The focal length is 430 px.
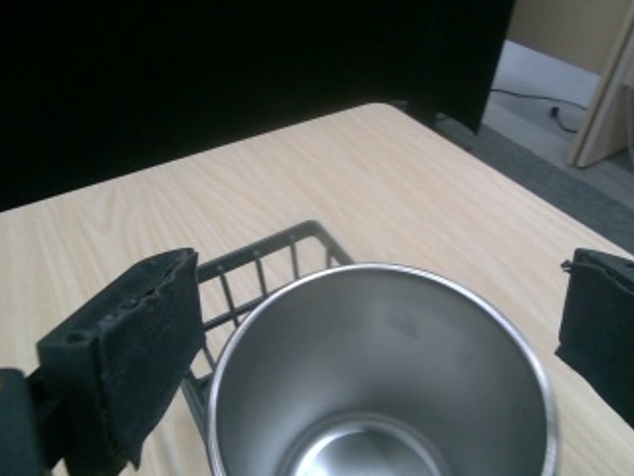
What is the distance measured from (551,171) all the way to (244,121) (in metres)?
1.23

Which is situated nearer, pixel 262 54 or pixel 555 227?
pixel 555 227

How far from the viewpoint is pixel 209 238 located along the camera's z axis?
379 mm

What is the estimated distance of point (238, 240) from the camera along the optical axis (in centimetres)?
37.5

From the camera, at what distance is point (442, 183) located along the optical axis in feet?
1.41

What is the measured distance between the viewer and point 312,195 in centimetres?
42.0

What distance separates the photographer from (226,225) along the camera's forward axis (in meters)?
0.39

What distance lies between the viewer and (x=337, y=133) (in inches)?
19.95

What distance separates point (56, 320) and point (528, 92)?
7.651ft

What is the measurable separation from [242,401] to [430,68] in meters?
1.37

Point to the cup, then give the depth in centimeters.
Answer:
(383, 395), 16.3 centimeters

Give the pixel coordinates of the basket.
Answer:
(264, 260)

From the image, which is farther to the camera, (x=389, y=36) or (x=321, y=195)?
(x=389, y=36)

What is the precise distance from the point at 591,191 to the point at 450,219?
1.42 m

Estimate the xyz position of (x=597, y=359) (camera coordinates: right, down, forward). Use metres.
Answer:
(0.055, 0.024, 0.081)

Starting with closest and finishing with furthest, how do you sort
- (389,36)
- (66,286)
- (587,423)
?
1. (587,423)
2. (66,286)
3. (389,36)

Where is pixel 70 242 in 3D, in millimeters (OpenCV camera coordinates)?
(-211, 4, 382)

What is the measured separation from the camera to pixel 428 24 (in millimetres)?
1227

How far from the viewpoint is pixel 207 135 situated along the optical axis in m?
0.96
